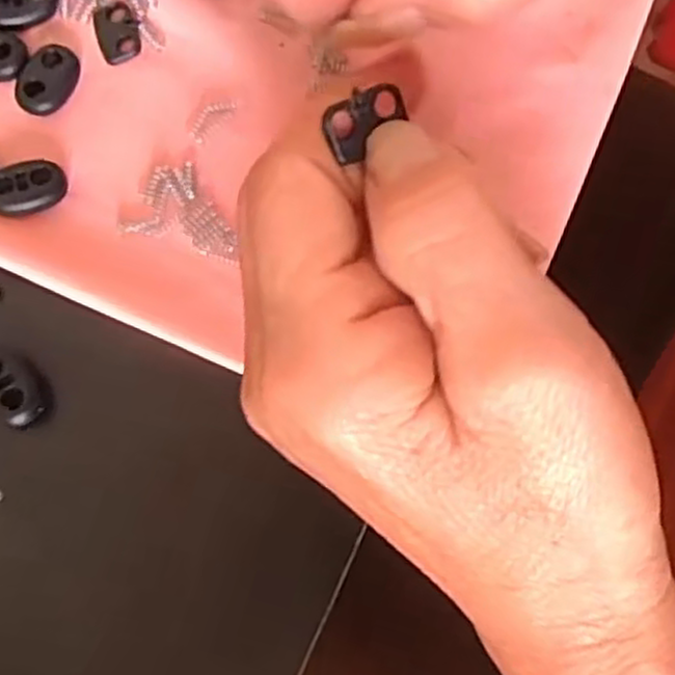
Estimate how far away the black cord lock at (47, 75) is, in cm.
22.5
